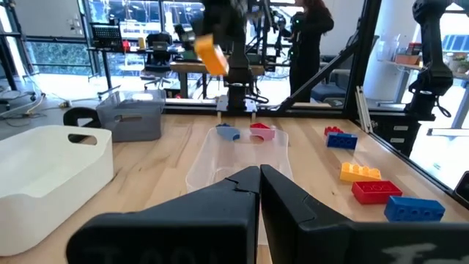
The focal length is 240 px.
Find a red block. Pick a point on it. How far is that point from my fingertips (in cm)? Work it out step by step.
Where the fingertips would meet: pixel (258, 175), depth ~ 11.0 cm
Red block: pixel (371, 191), depth ~ 37.4 cm
Ahead = object depth - fingertip depth = 37.4 - 11.0 = 26.4 cm
Right of the fingertips ~ 20.5 cm
Down from the fingertips ~ 7.3 cm
Straight-line distance = sqrt(ahead**2 + right**2 + down**2) = sqrt(26.4**2 + 20.5**2 + 7.3**2) = 34.2 cm
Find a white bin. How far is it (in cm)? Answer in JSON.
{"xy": [56, 171], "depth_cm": 41.3}
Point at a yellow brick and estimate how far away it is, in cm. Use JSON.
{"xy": [354, 172], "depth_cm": 43.2}
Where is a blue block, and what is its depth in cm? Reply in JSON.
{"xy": [407, 209], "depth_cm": 33.2}
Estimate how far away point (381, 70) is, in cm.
375.9
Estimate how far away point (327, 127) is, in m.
0.630
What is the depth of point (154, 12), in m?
3.867
